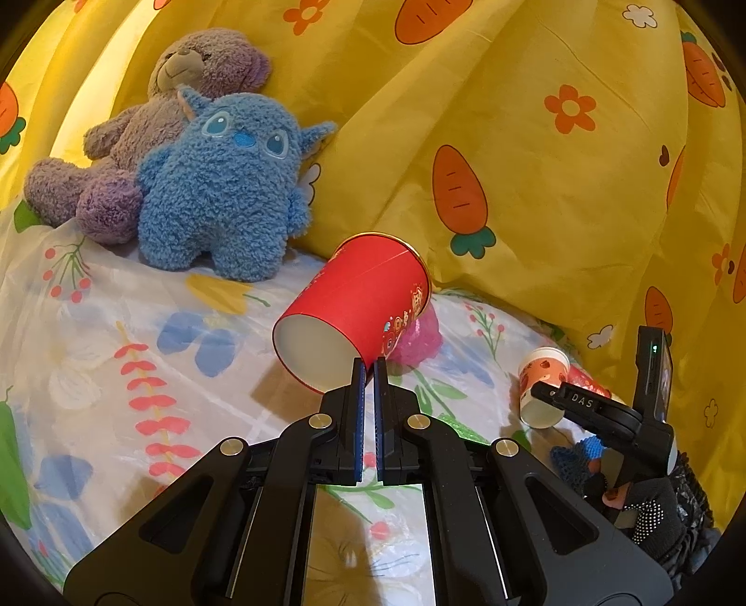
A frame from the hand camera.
Q1. Dragging a cursor across the photo from the left edge to the right edge, which would it pass first, the blue plush near x=219, y=187 or the red paper cup near x=359, y=308?
A1. the blue plush

Q2. Using a camera frame where z increases straight out from the lens, is the z value of the red paper cup near x=359, y=308 larger than that of the blue plush near x=219, y=187?
A2. no

Q3. Reading the photo as a north-up map, which of the red paper cup near x=359, y=308 or the blue plush near x=219, y=187 would you reach first when walking in from its northern edge?
A3. the blue plush

Q4. If depth keying removed only the more distant of the red paper cup near x=359, y=308 and the blue plush near x=219, y=187, would the blue plush near x=219, y=187 disappear from the picture?
A4. yes

Q5. Trimming the picture strip by strip from its bottom, does the red paper cup near x=359, y=308 survive longer than the blue plush near x=219, y=187?
A5. no

Q6. Sorting the image centre and the yellow carrot-print cloth near x=536, y=140 by x ascending, which comes first, the centre or the object?
A6. the centre

